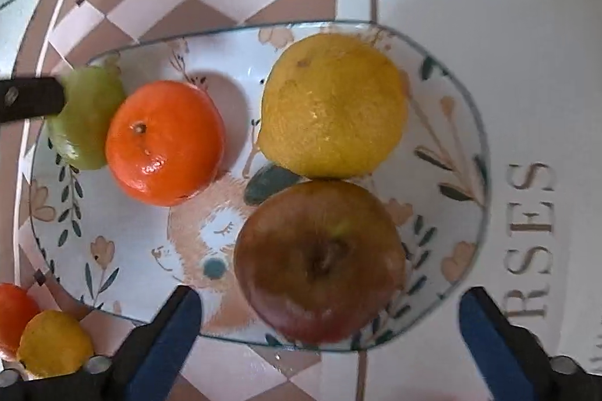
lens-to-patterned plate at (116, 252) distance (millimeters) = 194
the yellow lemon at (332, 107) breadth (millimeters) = 57
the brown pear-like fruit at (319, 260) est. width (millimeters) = 61
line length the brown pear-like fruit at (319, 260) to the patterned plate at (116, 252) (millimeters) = 149
